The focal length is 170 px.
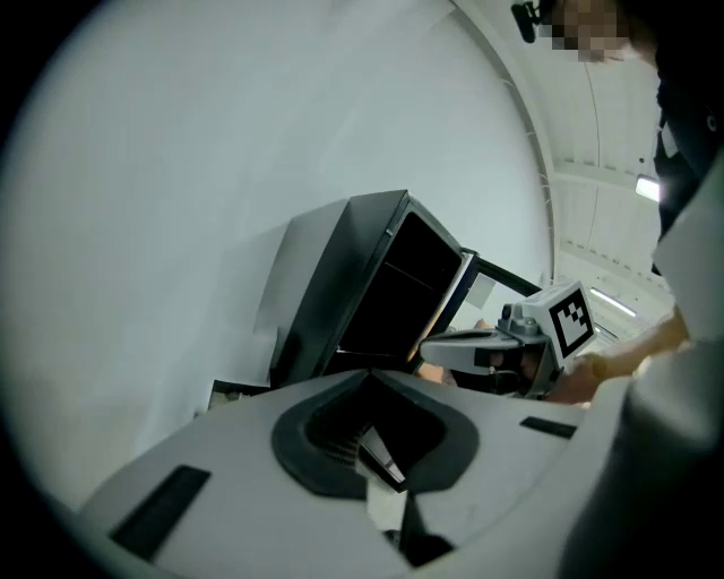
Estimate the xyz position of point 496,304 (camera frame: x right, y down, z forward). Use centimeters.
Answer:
(156.8, 21.9, 178.6)

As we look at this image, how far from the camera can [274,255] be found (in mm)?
551

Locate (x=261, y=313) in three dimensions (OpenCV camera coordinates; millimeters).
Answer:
(-456, 117, 670)

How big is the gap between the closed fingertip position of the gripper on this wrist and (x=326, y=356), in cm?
40.1

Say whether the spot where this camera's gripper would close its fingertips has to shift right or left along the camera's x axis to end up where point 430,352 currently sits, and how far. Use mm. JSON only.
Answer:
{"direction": "right", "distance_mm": 63}

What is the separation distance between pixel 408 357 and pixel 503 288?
1.461ft

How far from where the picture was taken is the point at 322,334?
0.485m

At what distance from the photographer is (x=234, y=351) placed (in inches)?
23.39

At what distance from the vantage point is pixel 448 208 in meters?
0.878

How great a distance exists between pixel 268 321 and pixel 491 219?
162.2cm

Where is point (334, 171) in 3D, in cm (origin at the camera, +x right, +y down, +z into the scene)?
(-12.4, -43.9, 57.1)

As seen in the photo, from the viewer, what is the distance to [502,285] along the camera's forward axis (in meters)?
0.486

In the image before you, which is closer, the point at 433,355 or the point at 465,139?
the point at 433,355

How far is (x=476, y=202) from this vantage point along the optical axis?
0.966 m

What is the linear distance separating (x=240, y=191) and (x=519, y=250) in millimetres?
2465

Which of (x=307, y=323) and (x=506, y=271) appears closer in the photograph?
(x=506, y=271)

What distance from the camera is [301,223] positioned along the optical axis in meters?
0.604

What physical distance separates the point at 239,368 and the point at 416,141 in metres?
1.329

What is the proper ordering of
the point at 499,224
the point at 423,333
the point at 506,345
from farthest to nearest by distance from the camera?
the point at 499,224 > the point at 423,333 > the point at 506,345

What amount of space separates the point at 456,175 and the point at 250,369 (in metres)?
1.472

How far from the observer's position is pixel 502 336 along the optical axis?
165mm

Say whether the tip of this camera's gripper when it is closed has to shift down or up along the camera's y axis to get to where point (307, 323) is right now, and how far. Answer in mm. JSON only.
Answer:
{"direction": "down", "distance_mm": 84}

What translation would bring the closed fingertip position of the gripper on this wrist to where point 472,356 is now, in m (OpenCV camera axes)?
(0.100, 0.019, 0.043)

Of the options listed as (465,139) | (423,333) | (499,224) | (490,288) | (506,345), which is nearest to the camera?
(506,345)

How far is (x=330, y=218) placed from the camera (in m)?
0.647

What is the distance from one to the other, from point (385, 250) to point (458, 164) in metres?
0.872

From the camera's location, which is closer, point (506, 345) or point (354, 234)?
point (506, 345)
